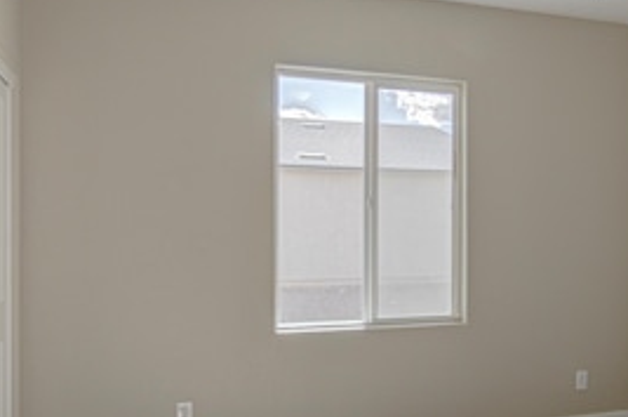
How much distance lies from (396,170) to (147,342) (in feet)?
5.80

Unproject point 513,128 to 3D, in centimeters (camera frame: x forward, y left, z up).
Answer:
(445, -133, 53)

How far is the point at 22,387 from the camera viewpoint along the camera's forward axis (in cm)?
367

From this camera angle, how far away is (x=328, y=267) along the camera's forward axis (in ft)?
13.7

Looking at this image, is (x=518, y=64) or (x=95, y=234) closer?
(x=95, y=234)

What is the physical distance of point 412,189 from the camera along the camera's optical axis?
14.3ft

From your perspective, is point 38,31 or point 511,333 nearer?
point 38,31

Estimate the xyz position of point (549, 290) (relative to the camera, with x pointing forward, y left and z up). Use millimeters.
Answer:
(4541, -1577, -542)

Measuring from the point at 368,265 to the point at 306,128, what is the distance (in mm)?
916

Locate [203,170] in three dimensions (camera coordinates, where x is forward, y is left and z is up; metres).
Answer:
(3.90, 0.60, 0.22)

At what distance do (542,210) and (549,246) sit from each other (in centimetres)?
24

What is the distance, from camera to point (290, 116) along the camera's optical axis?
13.5 ft

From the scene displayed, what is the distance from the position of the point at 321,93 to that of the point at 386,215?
0.86 metres

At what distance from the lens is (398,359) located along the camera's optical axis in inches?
167

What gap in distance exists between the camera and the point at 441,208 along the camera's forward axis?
174 inches

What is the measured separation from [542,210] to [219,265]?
7.05 ft

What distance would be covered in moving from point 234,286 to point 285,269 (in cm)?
33

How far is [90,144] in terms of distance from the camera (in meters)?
3.74

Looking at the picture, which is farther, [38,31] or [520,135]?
[520,135]

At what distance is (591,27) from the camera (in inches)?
180

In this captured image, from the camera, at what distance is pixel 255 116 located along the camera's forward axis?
397 centimetres
